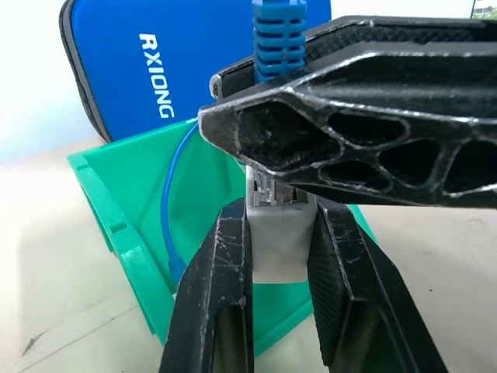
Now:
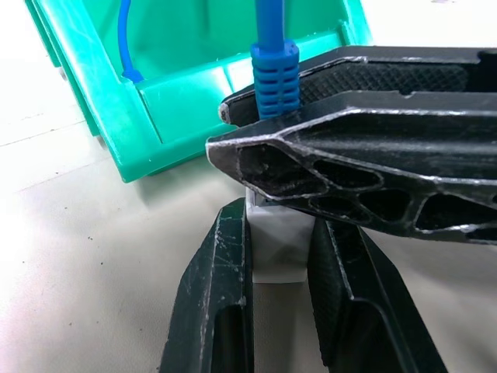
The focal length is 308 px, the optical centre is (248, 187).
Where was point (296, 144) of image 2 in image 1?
moved
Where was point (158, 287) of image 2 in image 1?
out of view
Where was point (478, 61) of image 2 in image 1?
moved
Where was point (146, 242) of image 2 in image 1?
out of view
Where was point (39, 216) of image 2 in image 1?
out of view
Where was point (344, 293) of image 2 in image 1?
on the gripper
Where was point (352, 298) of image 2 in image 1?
on the gripper
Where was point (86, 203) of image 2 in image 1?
out of view
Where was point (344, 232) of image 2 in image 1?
on the gripper
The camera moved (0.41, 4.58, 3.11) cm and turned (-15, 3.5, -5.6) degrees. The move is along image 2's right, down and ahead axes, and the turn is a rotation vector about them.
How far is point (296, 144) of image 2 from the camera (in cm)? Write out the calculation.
Match in image 1: it moved, so can't triangulate
Depth by eye ≈ 5.6 cm
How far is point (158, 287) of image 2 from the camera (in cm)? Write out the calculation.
Match in image 1: out of view, so can't triangulate
Depth by eye ≈ 9.7 cm
